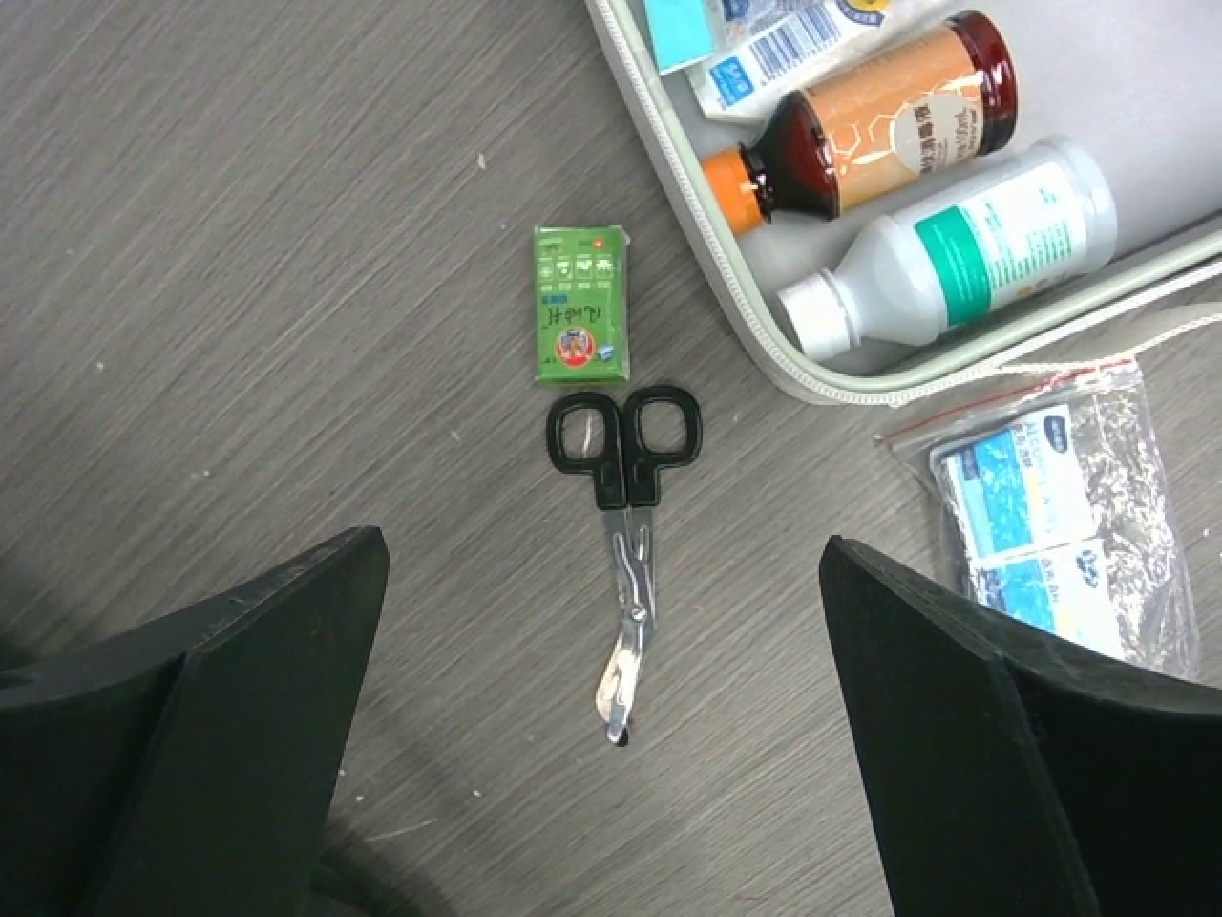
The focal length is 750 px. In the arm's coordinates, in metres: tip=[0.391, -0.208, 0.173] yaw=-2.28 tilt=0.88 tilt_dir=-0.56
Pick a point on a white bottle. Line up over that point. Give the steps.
White bottle: pixel (1028, 224)
Spot straight below the gripper: (671, 500)
Error right in the image ≈ 0.112 m
Error up in the image ≈ 0.089 m
Image right, in the arm's axes = (cos(yaw), sin(yaw)) = (cos(-2.28), sin(-2.28)) = (-0.651, -0.759)
Image up, in the arm's axes = (-sin(yaw), cos(yaw)) = (0.759, -0.651)
Move = error right · image right + error up · image up = 0.112 · (-0.651, -0.759) + 0.089 · (0.759, -0.651) = (-0.005, -0.143) m
Target = tip + move = (0.391, -0.208) + (-0.005, -0.143) = (0.386, -0.351) m
Distance to move = √((-0.005)² + (-0.143)²) = 0.143 m
Lined up before moving (within 0.02 m)? 0.143 ≥ 0.02, so no
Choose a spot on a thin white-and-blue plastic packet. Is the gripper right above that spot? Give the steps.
Thin white-and-blue plastic packet: pixel (1045, 476)
Spot straight below the gripper: (671, 500)
Error right in the image ≈ 0.136 m
Error up in the image ≈ 0.012 m
Image right, in the arm's axes = (cos(yaw), sin(yaw)) = (cos(-2.28), sin(-2.28)) = (-0.651, -0.759)
Image up, in the arm's axes = (-sin(yaw), cos(yaw)) = (0.759, -0.651)
Move = error right · image right + error up · image up = 0.136 · (-0.651, -0.759) + 0.012 · (0.759, -0.651) = (-0.079, -0.111) m
Target = tip + move = (0.391, -0.208) + (-0.079, -0.111) = (0.312, -0.319) m
Distance to move = √((-0.079)² + (-0.111)²) = 0.136 m
Lined up (within 0.02 m)? 0.136 ≥ 0.02, so no
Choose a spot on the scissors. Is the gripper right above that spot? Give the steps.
Scissors: pixel (625, 469)
Spot straight below the gripper: (671, 500)
Error right in the image ≈ -0.020 m
Error up in the image ≈ 0.012 m
Image right, in the arm's axes = (cos(yaw), sin(yaw)) = (cos(-2.28), sin(-2.28)) = (-0.651, -0.759)
Image up, in the arm's axes = (-sin(yaw), cos(yaw)) = (0.759, -0.651)
Move = error right · image right + error up · image up = -0.020 · (-0.651, -0.759) + 0.012 · (0.759, -0.651) = (0.022, 0.007) m
Target = tip + move = (0.391, -0.208) + (0.022, 0.007) = (0.413, -0.201) m
Distance to move = √(0.022² + 0.007²) = 0.023 m
Lined up (within 0.02 m)? 0.023 ≥ 0.02, so no
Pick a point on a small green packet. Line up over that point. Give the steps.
Small green packet: pixel (579, 262)
Spot straight below the gripper: (671, 500)
Error right in the image ≈ -0.035 m
Error up in the image ≈ 0.090 m
Image right, in the arm's axes = (cos(yaw), sin(yaw)) = (cos(-2.28), sin(-2.28)) = (-0.651, -0.759)
Image up, in the arm's axes = (-sin(yaw), cos(yaw)) = (0.759, -0.651)
Move = error right · image right + error up · image up = -0.035 · (-0.651, -0.759) + 0.090 · (0.759, -0.651) = (0.091, -0.032) m
Target = tip + move = (0.391, -0.208) + (0.091, -0.032) = (0.482, -0.240) m
Distance to move = √(0.091² + (-0.032)²) = 0.096 m
Lined up before moving (within 0.02 m)? 0.096 ≥ 0.02, so no
